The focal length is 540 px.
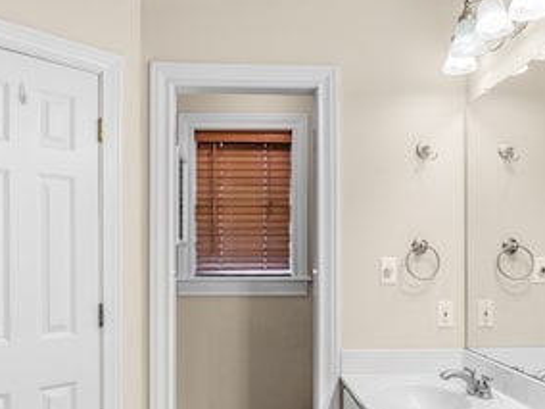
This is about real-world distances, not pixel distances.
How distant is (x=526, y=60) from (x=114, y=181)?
1.59m

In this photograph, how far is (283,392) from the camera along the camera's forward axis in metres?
3.10

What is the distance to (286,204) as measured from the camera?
3.37m

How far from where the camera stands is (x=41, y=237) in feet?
6.46

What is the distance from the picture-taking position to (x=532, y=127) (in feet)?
6.33

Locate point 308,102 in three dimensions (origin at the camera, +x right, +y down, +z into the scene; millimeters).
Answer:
(214, -587, 3322)

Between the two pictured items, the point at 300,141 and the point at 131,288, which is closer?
the point at 131,288

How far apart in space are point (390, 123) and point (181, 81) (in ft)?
2.96

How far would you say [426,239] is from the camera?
2333 millimetres

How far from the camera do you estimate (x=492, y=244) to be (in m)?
2.13

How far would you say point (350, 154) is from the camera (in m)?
2.36

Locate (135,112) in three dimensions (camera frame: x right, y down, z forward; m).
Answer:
(-0.56, -0.36, 2.29)

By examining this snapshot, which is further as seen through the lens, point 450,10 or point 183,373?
point 183,373

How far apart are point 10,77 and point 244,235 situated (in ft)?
5.52

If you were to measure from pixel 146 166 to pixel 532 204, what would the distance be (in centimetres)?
148

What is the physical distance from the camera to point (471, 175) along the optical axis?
7.59 ft

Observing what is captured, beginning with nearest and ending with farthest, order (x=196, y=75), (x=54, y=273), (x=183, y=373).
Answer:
(x=54, y=273) → (x=196, y=75) → (x=183, y=373)

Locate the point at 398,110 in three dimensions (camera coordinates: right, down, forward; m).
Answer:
(0.54, -0.39, 2.38)

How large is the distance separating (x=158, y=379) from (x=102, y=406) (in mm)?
239

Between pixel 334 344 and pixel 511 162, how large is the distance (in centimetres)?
100

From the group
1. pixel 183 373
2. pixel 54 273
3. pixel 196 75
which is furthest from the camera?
pixel 183 373

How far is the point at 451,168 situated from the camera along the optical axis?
237 centimetres

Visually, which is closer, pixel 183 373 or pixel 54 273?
pixel 54 273
